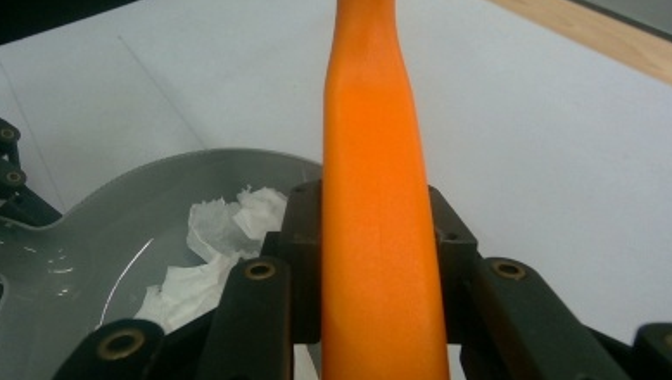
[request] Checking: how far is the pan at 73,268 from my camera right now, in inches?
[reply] about 7.4 inches
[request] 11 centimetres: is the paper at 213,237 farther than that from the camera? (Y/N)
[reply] Y
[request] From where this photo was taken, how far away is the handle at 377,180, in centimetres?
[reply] about 8.3 centimetres
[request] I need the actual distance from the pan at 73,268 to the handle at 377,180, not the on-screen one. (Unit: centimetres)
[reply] about 18.2 centimetres
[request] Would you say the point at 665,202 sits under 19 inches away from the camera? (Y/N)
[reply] Y
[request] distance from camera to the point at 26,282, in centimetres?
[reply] about 17.0 centimetres
